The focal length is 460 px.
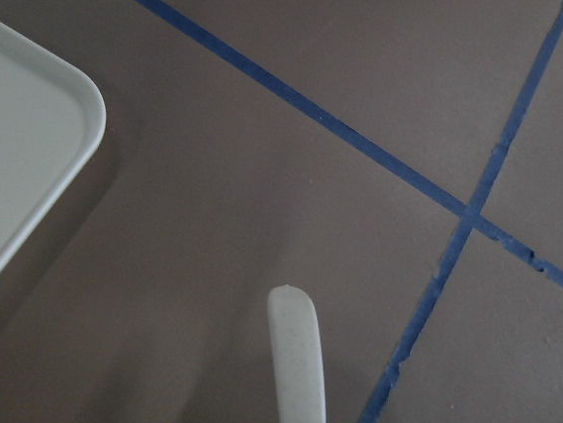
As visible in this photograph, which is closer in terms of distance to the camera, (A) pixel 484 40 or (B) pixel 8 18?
(B) pixel 8 18

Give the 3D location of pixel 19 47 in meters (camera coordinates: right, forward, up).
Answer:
(-0.143, 0.247, 0.090)

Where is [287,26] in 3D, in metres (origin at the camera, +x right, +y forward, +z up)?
(0.004, 0.294, 0.118)

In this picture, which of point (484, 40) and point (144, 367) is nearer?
point (144, 367)

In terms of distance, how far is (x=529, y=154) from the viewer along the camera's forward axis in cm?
31.3

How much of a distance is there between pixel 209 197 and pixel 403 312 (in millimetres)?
130

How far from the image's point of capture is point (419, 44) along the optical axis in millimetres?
313

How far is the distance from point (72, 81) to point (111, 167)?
0.052 meters

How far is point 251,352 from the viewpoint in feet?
0.808

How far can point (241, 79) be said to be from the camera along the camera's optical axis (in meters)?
0.279

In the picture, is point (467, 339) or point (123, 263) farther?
point (467, 339)

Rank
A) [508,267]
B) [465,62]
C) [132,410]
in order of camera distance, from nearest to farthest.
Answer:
[132,410] → [508,267] → [465,62]

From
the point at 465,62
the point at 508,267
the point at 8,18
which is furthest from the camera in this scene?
the point at 465,62

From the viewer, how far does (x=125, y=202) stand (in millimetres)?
249

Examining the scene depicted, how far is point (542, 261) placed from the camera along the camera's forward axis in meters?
0.297

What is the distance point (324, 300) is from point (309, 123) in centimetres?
10.7

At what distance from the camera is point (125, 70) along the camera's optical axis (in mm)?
265

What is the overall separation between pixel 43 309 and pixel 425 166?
0.768ft

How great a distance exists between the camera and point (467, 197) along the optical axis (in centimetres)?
29.5

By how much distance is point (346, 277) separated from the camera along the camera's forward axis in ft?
0.875

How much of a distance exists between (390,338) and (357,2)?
218mm

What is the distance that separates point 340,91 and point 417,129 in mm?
55

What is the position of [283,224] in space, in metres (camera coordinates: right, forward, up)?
(0.001, 0.265, -0.007)
